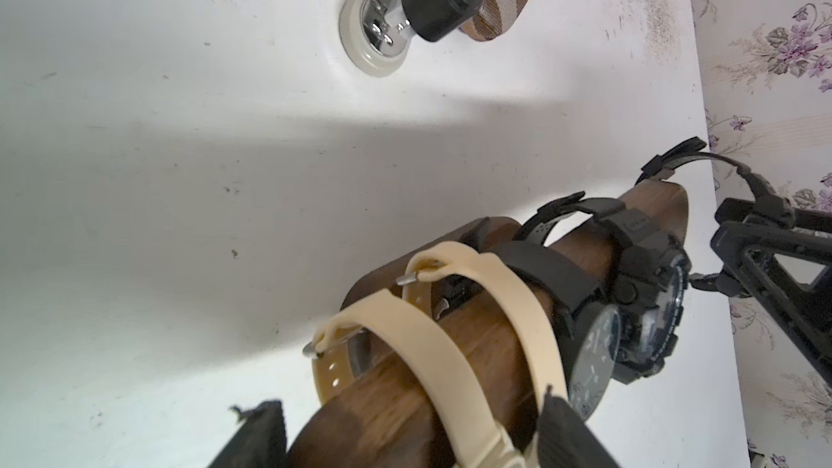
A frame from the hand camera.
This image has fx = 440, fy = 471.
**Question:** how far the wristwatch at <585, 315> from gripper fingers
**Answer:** I'd put it at 2.9 inches.

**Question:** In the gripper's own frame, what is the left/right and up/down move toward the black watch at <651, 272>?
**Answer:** Move the gripper 3.7 inches to the right and 0.9 inches down.

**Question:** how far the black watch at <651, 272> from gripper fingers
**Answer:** I'd put it at 4.9 inches.

